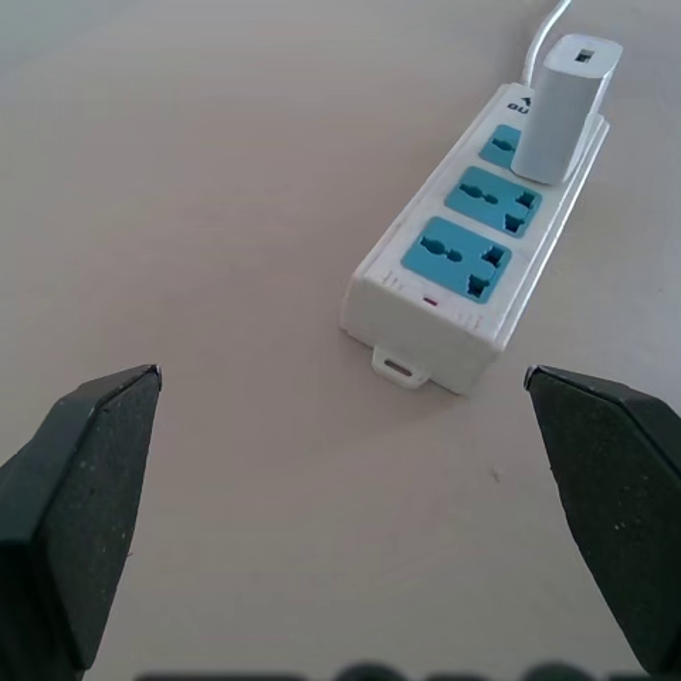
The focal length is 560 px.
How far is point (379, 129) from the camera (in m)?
0.311
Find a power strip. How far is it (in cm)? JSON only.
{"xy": [439, 294], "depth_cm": 20.1}
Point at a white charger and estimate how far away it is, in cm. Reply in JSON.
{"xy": [578, 70], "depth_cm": 20.6}
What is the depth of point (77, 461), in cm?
6.7
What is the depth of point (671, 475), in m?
0.066
